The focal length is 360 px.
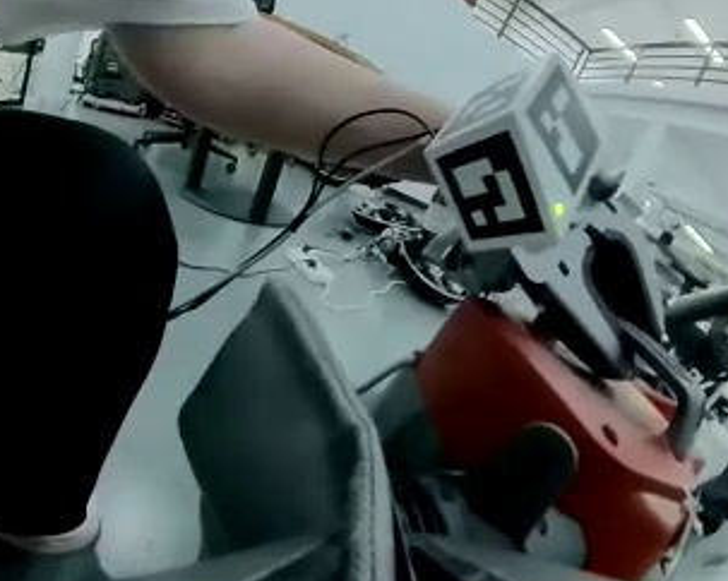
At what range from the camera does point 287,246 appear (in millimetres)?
1476

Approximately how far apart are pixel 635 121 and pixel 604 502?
18.509ft

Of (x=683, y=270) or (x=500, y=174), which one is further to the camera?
(x=683, y=270)

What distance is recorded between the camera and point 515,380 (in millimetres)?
170

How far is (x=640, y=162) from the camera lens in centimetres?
360.2

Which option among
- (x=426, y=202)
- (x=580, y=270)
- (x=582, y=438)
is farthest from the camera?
(x=426, y=202)

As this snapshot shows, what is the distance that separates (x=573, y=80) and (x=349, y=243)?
1.706 meters

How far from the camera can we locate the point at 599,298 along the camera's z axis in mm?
204

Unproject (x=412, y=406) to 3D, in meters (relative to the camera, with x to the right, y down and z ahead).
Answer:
(0.030, 0.072, 0.215)

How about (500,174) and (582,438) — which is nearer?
(582,438)

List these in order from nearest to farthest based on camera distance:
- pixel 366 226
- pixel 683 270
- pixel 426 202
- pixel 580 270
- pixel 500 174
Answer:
pixel 500 174, pixel 580 270, pixel 683 270, pixel 366 226, pixel 426 202

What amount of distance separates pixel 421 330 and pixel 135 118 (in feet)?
10.817

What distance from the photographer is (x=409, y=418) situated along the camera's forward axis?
21.2cm

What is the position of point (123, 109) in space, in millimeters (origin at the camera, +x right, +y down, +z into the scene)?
(-2145, -1702, 2883)

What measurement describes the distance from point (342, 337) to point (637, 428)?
2.858 ft

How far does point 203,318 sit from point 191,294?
0.322ft

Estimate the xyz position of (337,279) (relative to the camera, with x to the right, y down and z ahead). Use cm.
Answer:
(-9.9, -4.2, 136.1)

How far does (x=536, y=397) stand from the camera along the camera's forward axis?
159 mm

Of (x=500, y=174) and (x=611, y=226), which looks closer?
(x=500, y=174)

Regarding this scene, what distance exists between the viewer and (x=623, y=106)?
160.96 inches

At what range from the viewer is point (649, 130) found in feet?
11.733

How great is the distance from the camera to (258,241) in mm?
1411

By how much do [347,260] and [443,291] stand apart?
1.436 ft
